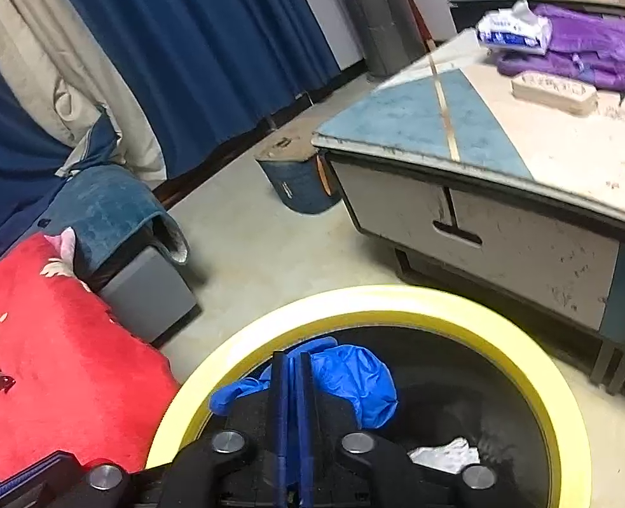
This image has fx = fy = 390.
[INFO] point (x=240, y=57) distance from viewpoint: 182.2 cm
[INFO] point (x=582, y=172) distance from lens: 40.5 cm
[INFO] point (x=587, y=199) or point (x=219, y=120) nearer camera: point (x=587, y=199)
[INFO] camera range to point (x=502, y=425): 24.1 cm
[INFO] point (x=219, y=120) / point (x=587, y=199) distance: 184.1 cm
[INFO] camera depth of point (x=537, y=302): 58.3 cm
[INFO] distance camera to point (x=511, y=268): 58.5 cm
